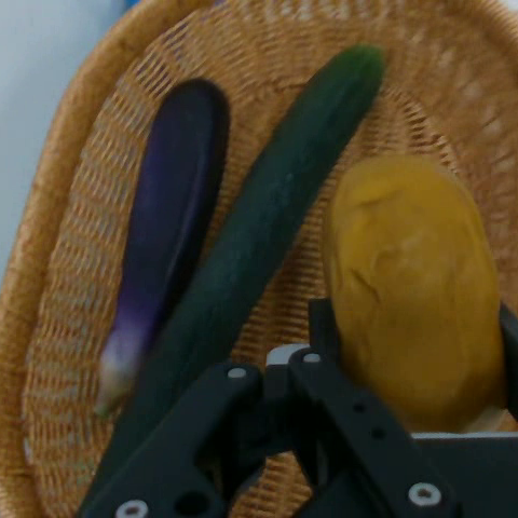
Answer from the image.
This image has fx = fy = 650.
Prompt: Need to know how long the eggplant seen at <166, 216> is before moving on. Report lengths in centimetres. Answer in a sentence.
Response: It measures roughly 18.9cm.

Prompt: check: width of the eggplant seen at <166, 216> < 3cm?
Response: No.

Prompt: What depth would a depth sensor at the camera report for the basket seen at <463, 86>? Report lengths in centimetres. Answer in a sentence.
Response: The camera is 36.5cm from the basket seen at <463, 86>.

